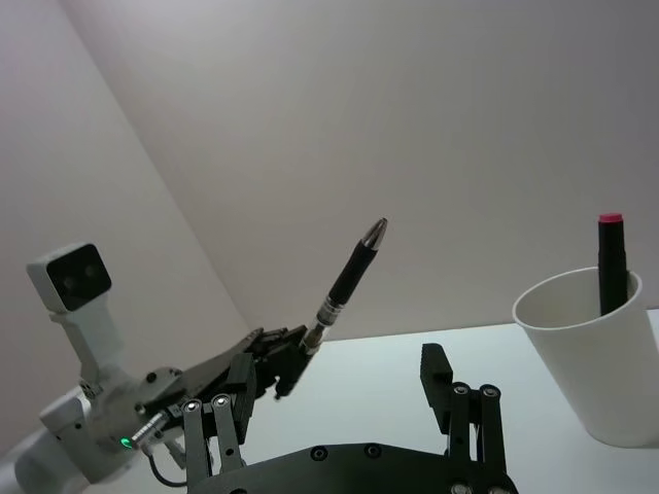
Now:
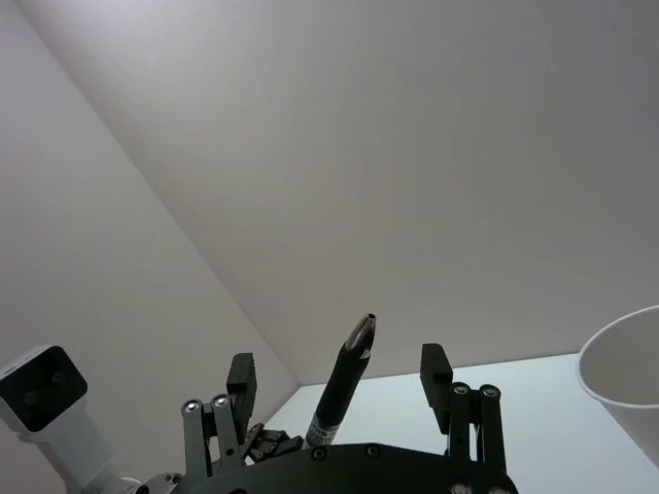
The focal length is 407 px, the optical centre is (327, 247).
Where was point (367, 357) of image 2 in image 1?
[376, 250]
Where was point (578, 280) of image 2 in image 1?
[522, 260]
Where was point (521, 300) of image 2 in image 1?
[474, 274]
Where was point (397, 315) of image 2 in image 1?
[365, 282]
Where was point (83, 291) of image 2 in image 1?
[65, 226]
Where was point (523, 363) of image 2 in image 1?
[468, 331]
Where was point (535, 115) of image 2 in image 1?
[508, 115]
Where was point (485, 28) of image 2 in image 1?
[479, 35]
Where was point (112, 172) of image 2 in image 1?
[104, 115]
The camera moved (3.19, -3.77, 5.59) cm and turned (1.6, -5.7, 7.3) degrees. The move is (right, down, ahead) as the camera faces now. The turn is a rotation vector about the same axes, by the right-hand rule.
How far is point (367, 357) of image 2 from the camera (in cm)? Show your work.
Match in image 1: (376, 250)
Lens distortion: small
With the camera's turn undone = (376, 250) rotated by (-1.6, 5.7, -7.3) degrees = (418, 253)
Parallax in y = 253 - 357 = -104 px
Pixels from centre = 253 - 247 = 6 px
Depth = (focal length · move down - pixels from centre · move ahead) / parallax = (407 · (-3.77) - 6 · 5.59) / (-104) = (-1534.39 - 33.54) / (-104) = -1567.93 / (-104) = 15.1 cm
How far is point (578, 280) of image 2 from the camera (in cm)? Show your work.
Match in image 1: (522, 260)
Lens distortion: small
With the camera's turn undone = (522, 260) rotated by (-1.6, 5.7, -7.3) degrees = (575, 243)
Parallax in y = 243 - 280 = -37 px
Pixels from centre = 243 - 247 = -4 px
Depth = (focal length · move down - pixels from centre · move ahead) / parallax = (407 · (-3.77) - (-4) · 5.59) / (-37) = (-1534.39 - (-22.36)) / (-37) = -1512.03 / (-37) = 40.9 cm
